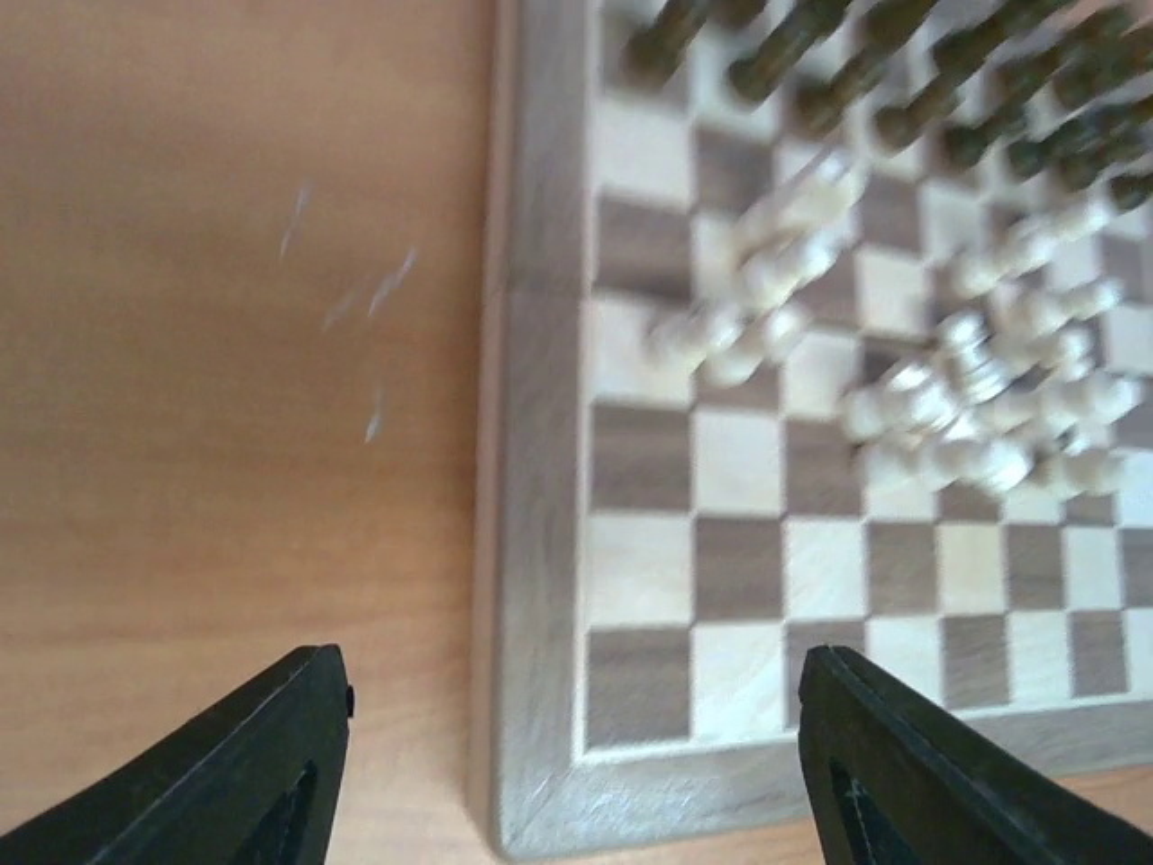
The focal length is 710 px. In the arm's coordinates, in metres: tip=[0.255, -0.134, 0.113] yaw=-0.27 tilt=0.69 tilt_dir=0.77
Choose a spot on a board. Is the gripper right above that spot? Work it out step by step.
Board: at (681, 532)
Where the gripper would land: (428, 615)
Gap right in the picture ~ 0.064 m
Gap up in the picture ~ 0.022 m
Picture right, in the arm's axes = (cos(yaw), sin(yaw)) = (cos(-0.27), sin(-0.27)) = (0.964, -0.267)
Picture up, in the arm's axes = (-sin(yaw), cos(yaw)) = (0.267, 0.964)
Move = gap right * picture right + gap up * picture up = 0.064 * (0.964, -0.267) + 0.022 * (0.267, 0.964) = (0.068, 0.004) m
New position = tip + move = (0.255, -0.134) + (0.068, 0.004) = (0.323, -0.130) m
Distance to move = sqrt(0.068**2 + 0.004**2) = 0.068 m
Lined up (within 0.02 m)? 0.068 >= 0.02, so no
